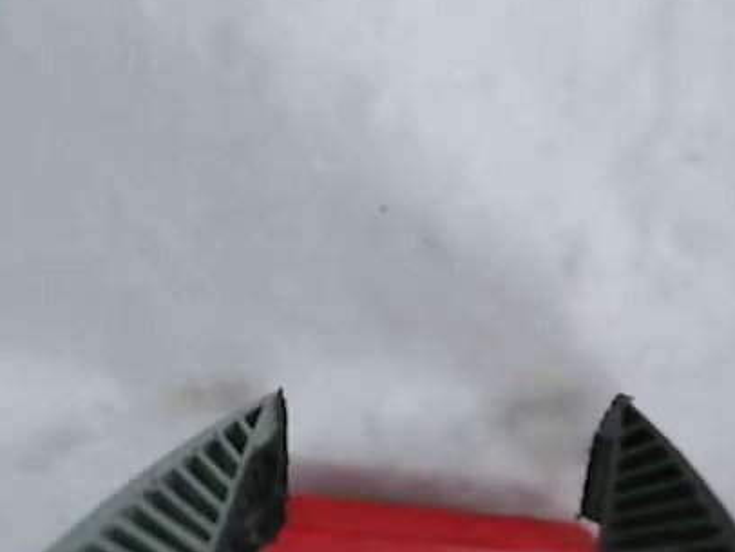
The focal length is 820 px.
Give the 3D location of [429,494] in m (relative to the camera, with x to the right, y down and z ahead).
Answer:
(0.010, 0.034, 0.127)

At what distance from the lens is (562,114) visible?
0.368ft

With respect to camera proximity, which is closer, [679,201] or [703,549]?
[703,549]

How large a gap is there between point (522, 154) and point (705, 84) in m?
0.025

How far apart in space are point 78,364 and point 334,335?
38mm

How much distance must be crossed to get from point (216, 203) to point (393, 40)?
33 mm

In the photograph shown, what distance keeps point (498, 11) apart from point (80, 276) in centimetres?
6.8

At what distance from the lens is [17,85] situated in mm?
108

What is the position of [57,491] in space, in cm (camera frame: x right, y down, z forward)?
(-4.8, 3.3, 12.4)

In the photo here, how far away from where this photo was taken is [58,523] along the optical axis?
12.6 cm

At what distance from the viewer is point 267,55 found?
4.27 inches

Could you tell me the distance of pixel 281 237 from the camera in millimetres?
115

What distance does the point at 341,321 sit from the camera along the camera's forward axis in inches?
4.68

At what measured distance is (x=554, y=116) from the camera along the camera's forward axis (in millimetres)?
112

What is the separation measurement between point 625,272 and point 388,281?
3.4 cm

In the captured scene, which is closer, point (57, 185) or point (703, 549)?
point (703, 549)

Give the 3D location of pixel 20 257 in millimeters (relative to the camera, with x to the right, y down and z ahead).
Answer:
(-49, -3, 114)

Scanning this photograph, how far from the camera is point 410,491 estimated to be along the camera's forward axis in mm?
126

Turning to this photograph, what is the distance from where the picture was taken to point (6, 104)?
10.9 cm

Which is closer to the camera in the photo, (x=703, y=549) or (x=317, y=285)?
(x=703, y=549)

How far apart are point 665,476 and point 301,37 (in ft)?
0.235
